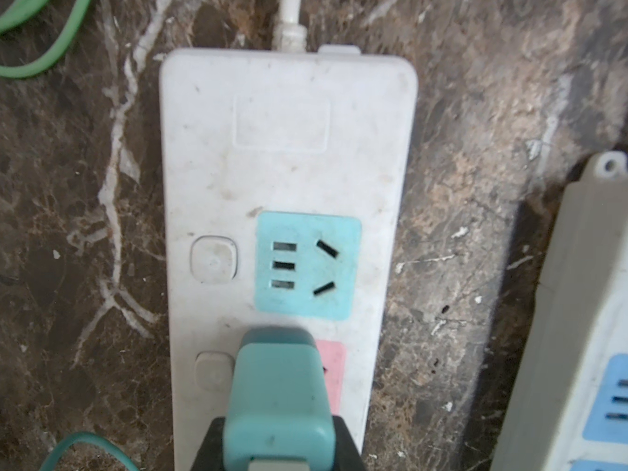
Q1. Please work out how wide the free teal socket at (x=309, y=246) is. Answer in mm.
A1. 34 millimetres

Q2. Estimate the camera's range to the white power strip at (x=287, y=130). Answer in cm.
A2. 9 centimetres

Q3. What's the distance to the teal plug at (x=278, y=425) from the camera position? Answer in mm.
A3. 70 millimetres

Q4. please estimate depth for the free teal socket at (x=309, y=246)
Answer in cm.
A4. 10 centimetres

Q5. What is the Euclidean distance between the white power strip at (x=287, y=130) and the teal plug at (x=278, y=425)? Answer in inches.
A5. 3 inches

